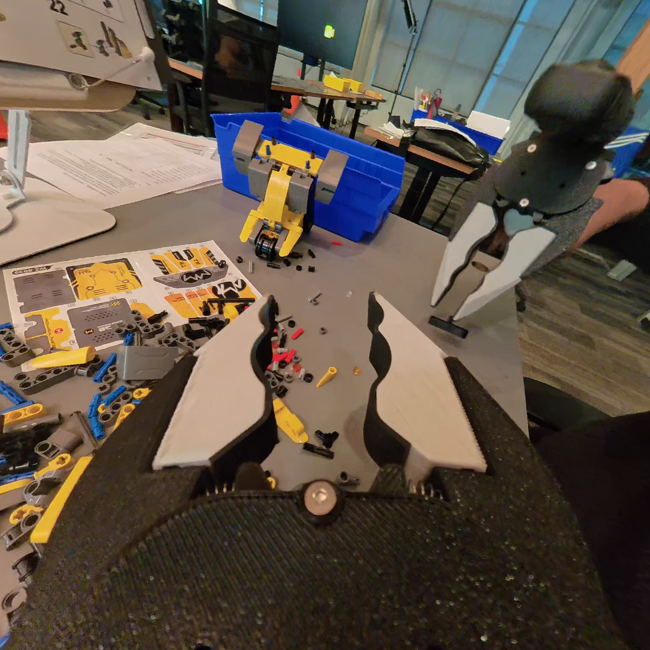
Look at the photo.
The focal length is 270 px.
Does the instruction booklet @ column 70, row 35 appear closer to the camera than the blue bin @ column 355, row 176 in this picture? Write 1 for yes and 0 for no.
1

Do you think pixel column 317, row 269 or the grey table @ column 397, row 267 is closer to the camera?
pixel column 317, row 269

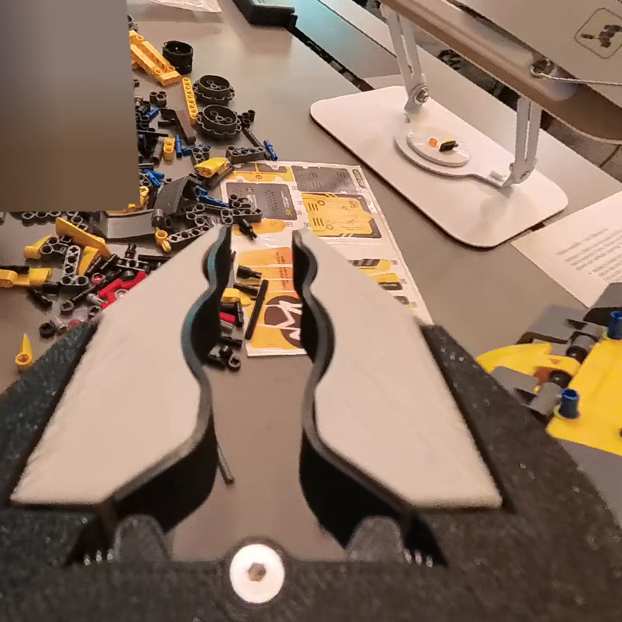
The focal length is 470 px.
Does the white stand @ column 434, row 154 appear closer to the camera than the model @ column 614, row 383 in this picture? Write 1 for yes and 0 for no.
0

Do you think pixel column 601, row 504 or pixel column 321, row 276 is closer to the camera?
pixel column 601, row 504

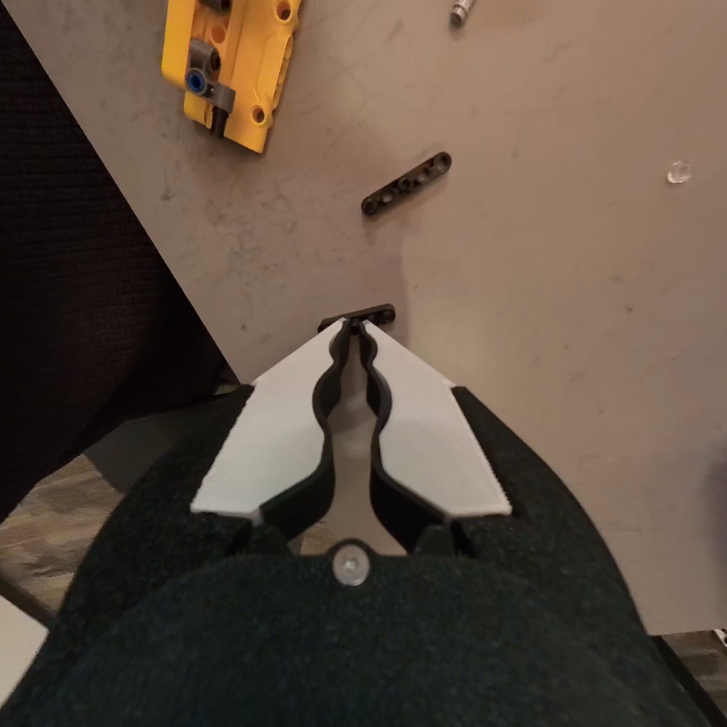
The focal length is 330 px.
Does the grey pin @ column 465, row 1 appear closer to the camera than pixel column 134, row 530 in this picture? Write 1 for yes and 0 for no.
0

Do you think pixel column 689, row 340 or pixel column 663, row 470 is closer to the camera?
pixel column 689, row 340

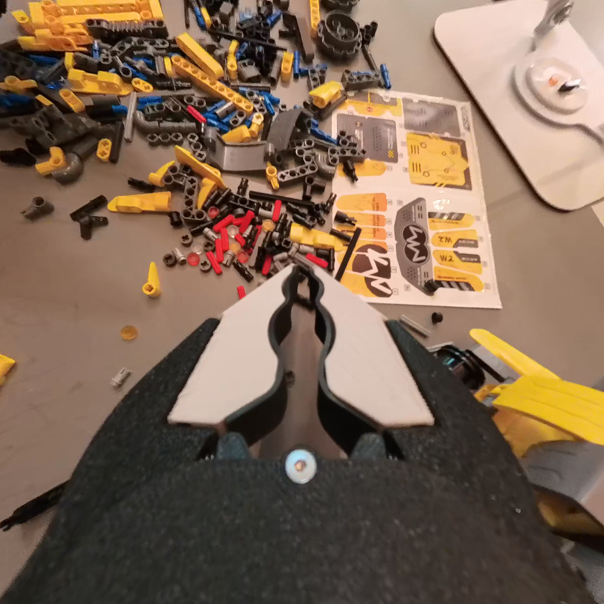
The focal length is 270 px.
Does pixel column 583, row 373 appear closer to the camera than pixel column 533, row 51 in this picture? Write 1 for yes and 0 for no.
1

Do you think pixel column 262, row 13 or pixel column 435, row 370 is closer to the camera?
pixel column 435, row 370

